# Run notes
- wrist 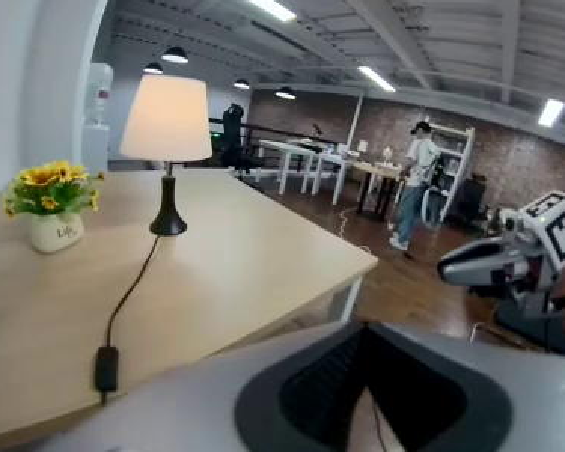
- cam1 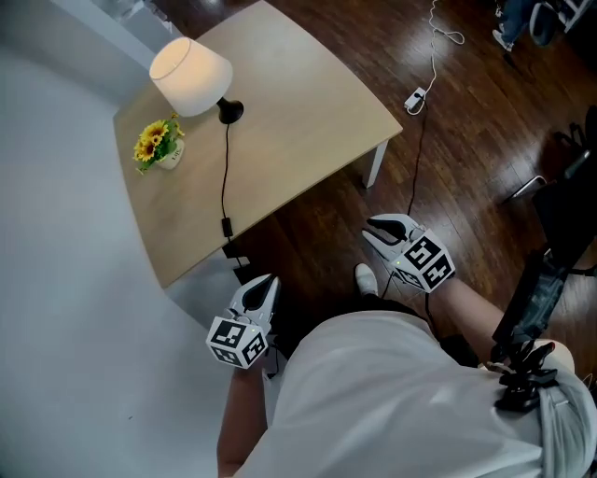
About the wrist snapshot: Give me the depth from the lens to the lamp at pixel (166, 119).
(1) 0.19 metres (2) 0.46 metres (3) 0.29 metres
(2) 0.46 metres
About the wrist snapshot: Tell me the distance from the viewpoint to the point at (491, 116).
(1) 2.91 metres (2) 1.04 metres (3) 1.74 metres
(1) 2.91 metres
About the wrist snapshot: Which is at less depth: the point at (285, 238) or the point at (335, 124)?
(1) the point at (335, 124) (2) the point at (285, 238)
(2) the point at (285, 238)
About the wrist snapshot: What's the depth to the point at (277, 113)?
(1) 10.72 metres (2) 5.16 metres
(2) 5.16 metres
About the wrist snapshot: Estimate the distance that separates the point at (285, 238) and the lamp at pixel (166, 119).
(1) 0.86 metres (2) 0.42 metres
(2) 0.42 metres
